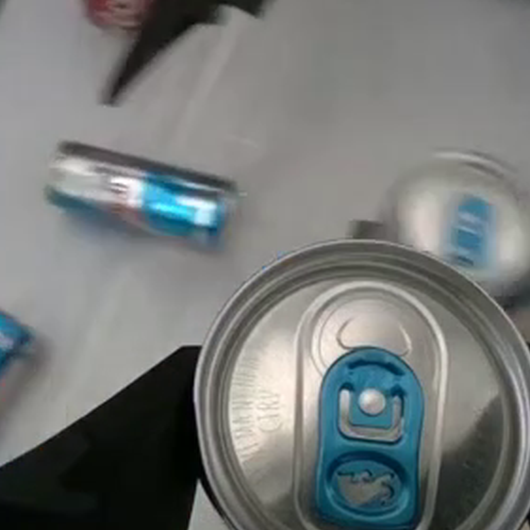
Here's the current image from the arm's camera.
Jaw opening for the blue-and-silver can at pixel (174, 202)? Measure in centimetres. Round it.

5 centimetres

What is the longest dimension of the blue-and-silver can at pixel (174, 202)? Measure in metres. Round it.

0.13 metres

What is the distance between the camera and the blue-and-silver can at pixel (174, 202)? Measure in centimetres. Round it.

44 centimetres

